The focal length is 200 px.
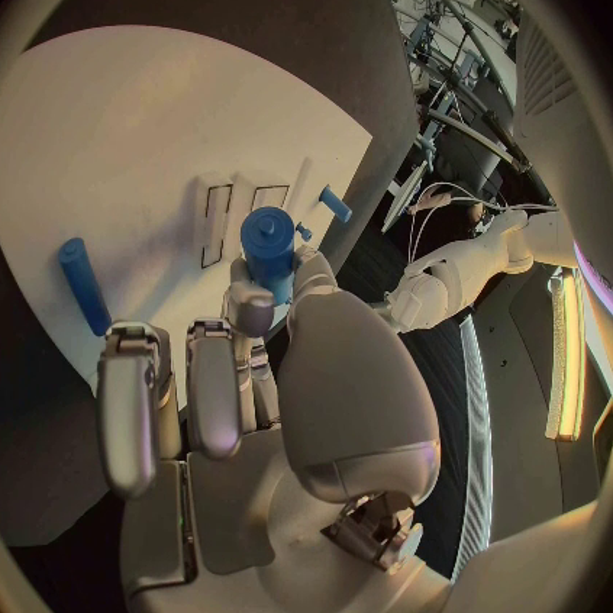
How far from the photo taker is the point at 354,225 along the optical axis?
534mm

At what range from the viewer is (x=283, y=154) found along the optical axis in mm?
143

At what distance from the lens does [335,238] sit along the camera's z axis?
449 mm

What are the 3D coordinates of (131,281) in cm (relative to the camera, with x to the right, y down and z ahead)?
(-10.9, -1.3, 9.0)

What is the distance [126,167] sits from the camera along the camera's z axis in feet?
0.18

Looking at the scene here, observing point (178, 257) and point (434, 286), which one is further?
point (434, 286)

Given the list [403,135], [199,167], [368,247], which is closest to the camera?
[199,167]

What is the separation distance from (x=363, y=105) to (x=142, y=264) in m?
0.26

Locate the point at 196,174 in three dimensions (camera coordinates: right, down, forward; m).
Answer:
(-0.063, -0.063, 0.093)

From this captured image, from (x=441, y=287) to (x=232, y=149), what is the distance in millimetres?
361

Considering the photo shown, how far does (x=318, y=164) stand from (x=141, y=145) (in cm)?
17.4

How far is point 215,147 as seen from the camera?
0.303 feet

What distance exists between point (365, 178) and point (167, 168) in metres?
0.38

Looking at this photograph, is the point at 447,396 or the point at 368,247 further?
the point at 368,247

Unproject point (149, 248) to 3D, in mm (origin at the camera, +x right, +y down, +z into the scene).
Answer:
(-94, -29, 92)

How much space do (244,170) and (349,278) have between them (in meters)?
1.64

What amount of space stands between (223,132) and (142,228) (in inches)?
2.56

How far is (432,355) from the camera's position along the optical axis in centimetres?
177.7

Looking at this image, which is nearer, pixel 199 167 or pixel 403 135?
pixel 199 167

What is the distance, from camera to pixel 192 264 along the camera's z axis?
0.13 metres

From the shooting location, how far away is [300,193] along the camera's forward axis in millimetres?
198

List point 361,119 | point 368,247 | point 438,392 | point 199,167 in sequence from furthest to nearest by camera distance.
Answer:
point 368,247, point 438,392, point 361,119, point 199,167

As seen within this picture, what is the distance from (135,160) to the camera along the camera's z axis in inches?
2.30
